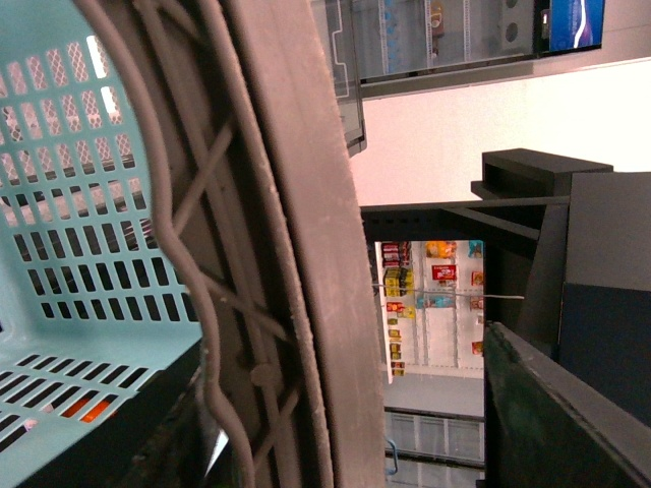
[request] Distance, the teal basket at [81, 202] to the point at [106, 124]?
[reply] 6.3 cm
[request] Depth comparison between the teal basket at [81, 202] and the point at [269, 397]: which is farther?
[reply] The teal basket at [81, 202]
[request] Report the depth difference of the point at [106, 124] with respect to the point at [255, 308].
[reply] 17.8 cm
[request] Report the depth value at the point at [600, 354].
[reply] 28.6 cm
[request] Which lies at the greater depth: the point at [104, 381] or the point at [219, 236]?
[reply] The point at [104, 381]
